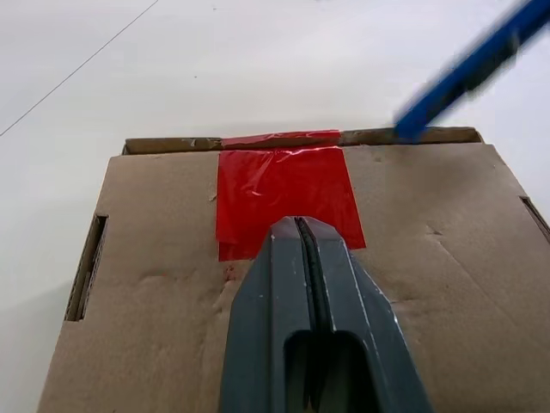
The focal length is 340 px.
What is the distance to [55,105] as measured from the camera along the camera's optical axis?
25.0 cm

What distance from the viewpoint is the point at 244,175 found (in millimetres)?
117

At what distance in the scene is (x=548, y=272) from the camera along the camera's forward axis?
9.7 centimetres

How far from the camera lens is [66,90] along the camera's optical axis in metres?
0.262

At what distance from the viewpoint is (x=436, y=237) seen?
0.104 m

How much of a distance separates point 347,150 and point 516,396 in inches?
3.37

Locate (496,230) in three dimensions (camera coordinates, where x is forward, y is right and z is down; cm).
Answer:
(10.6, 7.0, 0.7)

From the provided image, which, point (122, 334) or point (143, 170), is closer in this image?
point (122, 334)

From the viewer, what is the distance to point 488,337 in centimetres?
8.7

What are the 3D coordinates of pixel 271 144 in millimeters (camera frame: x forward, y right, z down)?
(129, -1, -24)

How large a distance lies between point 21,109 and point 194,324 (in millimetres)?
252

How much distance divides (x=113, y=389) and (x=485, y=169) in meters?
0.134

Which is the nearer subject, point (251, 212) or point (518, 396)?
point (518, 396)

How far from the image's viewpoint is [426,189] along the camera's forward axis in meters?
0.116

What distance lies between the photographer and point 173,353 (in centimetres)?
8.3

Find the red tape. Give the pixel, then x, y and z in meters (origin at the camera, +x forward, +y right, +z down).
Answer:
(284,188), at (0.113, 0.003, -0.006)

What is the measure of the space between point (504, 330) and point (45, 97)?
12.26 inches
